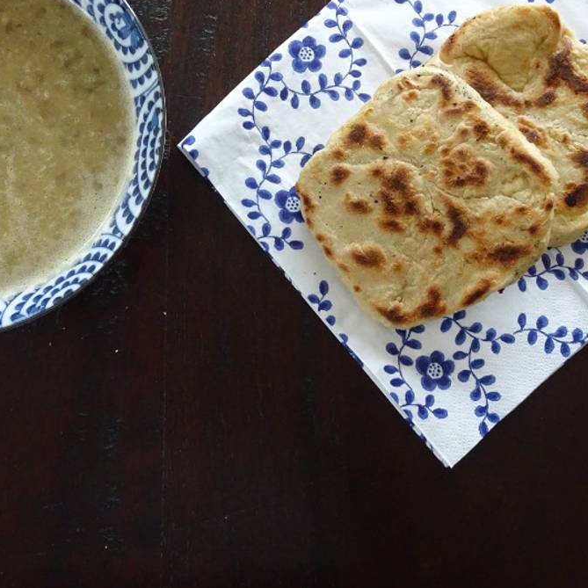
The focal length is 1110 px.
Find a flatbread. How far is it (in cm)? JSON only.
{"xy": [426, 198], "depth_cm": 42.4}
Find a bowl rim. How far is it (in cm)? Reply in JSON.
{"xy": [61, 300], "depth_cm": 39.4}
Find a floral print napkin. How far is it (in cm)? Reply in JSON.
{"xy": [400, 38], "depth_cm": 45.0}
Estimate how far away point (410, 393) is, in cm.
43.5
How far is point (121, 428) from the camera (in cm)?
44.3
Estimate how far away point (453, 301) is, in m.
0.42
